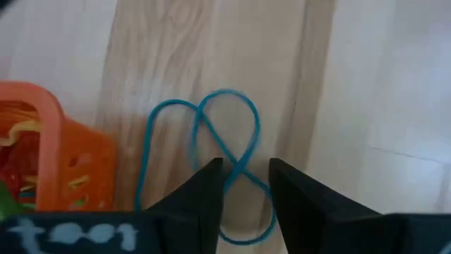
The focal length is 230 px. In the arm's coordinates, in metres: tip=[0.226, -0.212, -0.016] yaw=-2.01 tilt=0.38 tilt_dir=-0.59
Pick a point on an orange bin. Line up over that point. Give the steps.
Orange bin: pixel (75, 152)
Spot straight below the gripper: (248, 169)
Error right in the picture ≈ -0.057 m
Error up in the picture ≈ 0.011 m
Picture right, in the arm's axes = (cos(yaw), sin(yaw)) = (cos(-2.01), sin(-2.01)) = (-0.425, -0.905)
Picture up, in the arm's axes = (-sin(yaw), cos(yaw)) = (0.905, -0.425)
Move = error right × picture right + error up × picture up = -0.057 × (-0.425, -0.905) + 0.011 × (0.905, -0.425) = (0.034, 0.047) m
Goal = tip + move = (0.226, -0.212) + (0.034, 0.047) = (0.260, -0.165) m
Distance to move = √(0.034² + 0.047²) = 0.058 m
Already lined up (within 0.02 m)? 0.058 ≥ 0.02, so no
